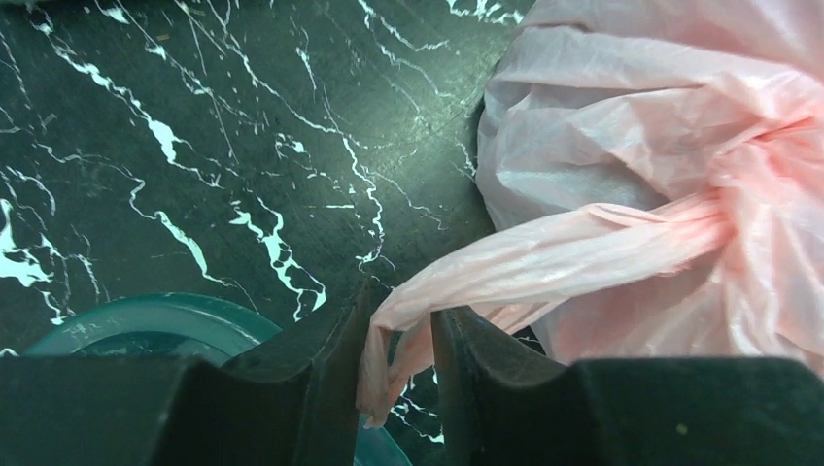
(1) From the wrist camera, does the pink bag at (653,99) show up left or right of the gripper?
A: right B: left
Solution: A
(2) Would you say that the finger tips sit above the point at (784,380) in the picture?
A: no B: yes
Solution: B
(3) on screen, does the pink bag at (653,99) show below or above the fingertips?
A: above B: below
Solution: A
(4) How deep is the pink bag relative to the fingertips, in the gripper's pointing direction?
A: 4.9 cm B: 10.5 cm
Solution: A
